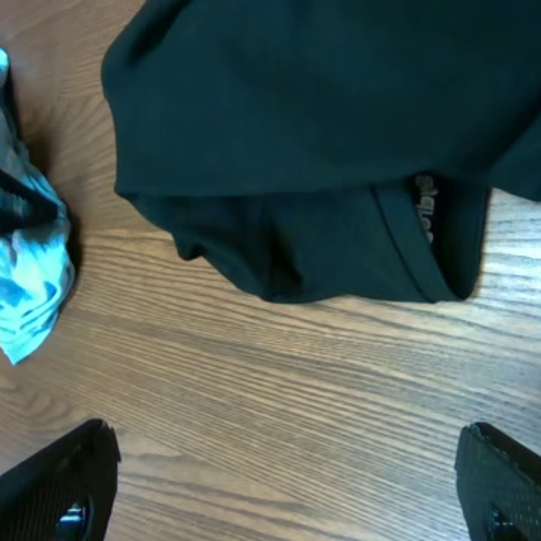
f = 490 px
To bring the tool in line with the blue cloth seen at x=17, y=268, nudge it left.
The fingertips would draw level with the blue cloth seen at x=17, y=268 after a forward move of 33.8 centimetres.
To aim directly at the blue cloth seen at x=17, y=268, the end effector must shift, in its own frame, down.
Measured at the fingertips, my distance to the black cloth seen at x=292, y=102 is 15.1 centimetres.
